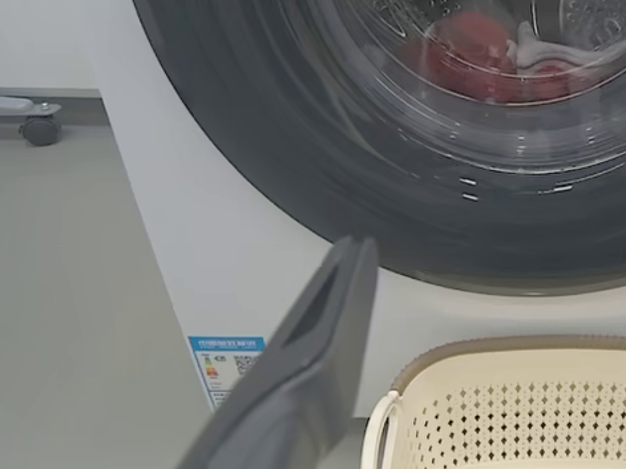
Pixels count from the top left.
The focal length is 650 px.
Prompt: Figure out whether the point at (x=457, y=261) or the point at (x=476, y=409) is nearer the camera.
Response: point at (x=457, y=261)

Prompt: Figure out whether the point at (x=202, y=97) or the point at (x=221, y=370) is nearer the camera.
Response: point at (x=202, y=97)

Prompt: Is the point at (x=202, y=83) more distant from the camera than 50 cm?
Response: Nope

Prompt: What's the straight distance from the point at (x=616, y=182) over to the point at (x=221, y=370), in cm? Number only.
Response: 37.9

